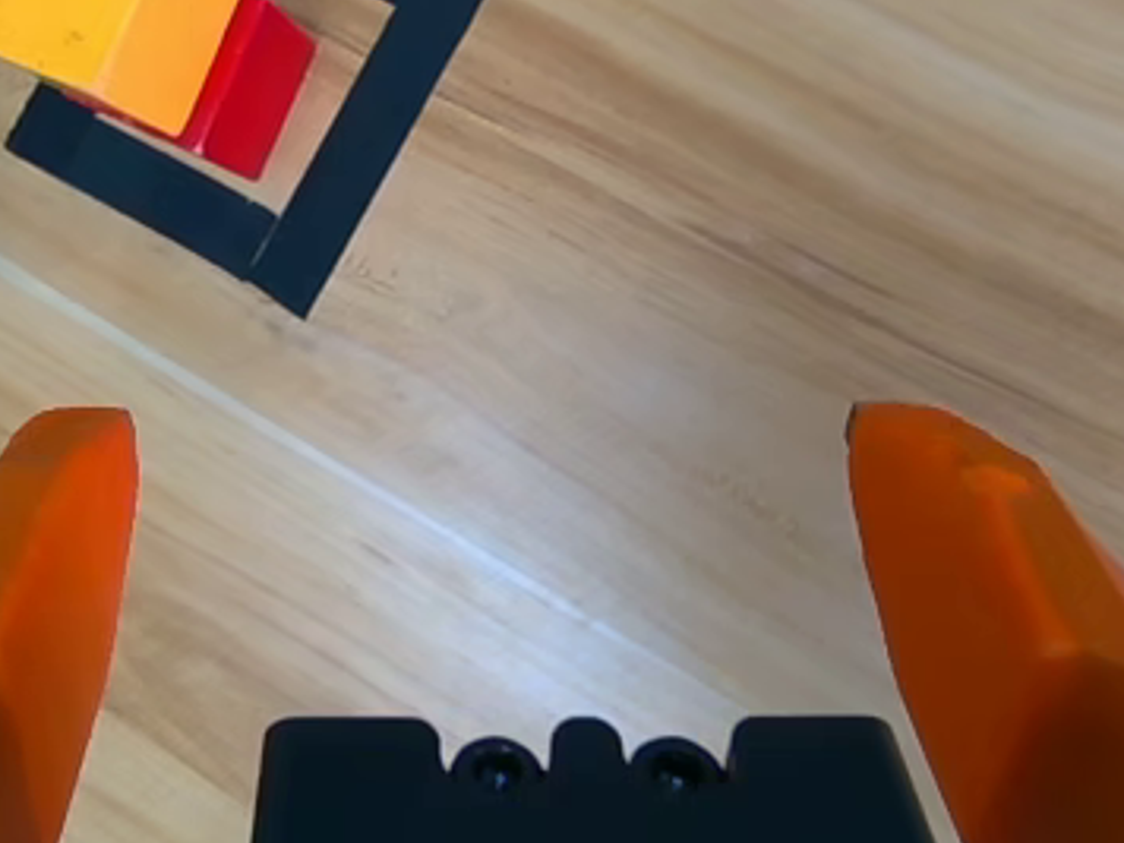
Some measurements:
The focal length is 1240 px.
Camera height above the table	309mm.
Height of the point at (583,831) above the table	233mm.
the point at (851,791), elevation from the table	227mm.
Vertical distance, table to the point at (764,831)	231mm.
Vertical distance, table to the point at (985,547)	188mm.
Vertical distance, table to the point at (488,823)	233mm.
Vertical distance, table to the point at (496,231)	0mm.
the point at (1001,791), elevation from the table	192mm.
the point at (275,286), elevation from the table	0mm.
